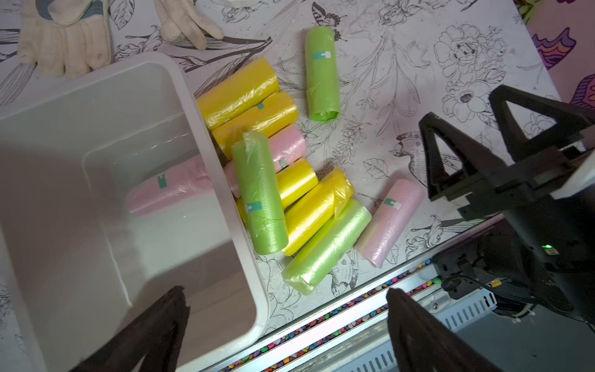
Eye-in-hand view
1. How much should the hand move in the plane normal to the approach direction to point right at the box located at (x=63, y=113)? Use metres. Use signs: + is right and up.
[-0.240, 0.050]
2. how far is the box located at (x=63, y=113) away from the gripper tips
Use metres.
0.297
